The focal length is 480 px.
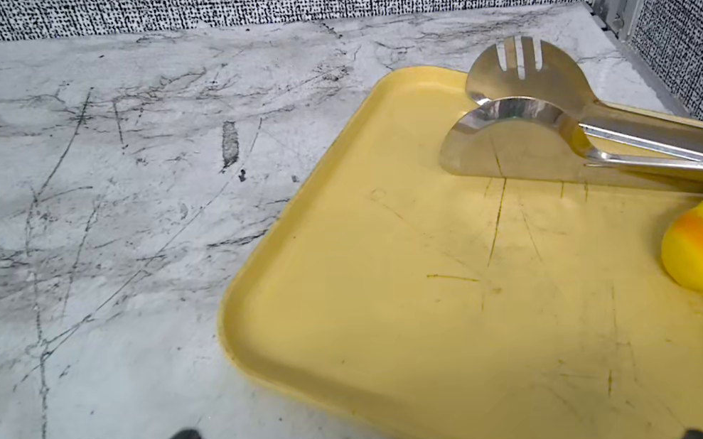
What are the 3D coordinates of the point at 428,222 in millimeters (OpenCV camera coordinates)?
(41, 1, 246)

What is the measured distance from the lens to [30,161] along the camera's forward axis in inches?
12.56

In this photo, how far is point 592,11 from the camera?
0.430m

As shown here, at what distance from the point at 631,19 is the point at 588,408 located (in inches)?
15.78

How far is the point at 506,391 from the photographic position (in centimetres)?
18.4

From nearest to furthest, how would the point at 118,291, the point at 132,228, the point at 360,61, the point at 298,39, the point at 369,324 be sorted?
the point at 369,324 → the point at 118,291 → the point at 132,228 → the point at 360,61 → the point at 298,39

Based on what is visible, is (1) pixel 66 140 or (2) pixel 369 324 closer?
(2) pixel 369 324

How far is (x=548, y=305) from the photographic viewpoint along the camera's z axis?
0.675 feet

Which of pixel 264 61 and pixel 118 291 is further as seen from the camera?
pixel 264 61

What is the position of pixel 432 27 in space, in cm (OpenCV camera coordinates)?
(7.1, -15.5, 39.9)

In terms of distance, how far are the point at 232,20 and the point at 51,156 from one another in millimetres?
191

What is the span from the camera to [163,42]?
40.9 centimetres

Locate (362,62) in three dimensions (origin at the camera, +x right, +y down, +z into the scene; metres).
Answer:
(0.011, -0.112, 0.365)

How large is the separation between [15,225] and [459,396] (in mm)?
240

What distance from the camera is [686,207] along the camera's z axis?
0.759 feet

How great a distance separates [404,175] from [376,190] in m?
0.019

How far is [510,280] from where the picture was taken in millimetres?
217

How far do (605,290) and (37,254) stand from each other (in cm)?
27.4

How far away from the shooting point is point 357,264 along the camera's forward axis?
0.234 m

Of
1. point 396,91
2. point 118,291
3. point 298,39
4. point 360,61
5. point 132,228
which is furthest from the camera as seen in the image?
point 298,39

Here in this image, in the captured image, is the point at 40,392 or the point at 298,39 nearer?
the point at 40,392

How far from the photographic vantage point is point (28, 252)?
0.271 metres

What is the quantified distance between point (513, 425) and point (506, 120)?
0.138 metres
